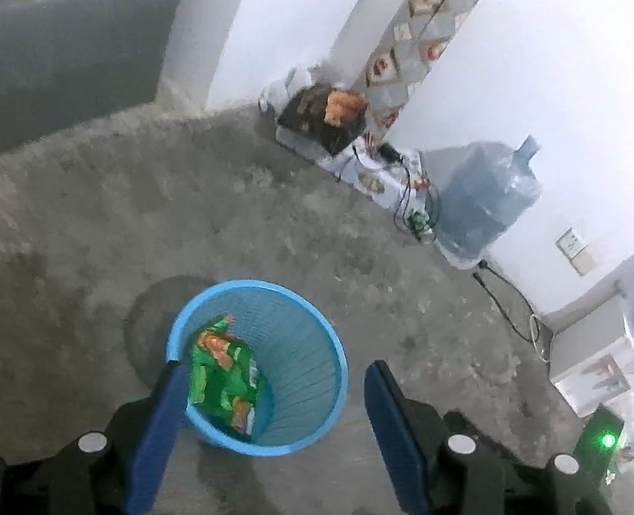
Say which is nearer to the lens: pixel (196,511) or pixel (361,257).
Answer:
That would be pixel (196,511).
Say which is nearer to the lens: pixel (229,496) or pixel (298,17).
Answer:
That would be pixel (229,496).
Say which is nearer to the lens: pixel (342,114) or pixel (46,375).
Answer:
That would be pixel (46,375).
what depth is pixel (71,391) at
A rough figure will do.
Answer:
I'd estimate 52 cm.
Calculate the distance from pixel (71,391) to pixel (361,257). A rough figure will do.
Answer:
Looks like 78 cm.
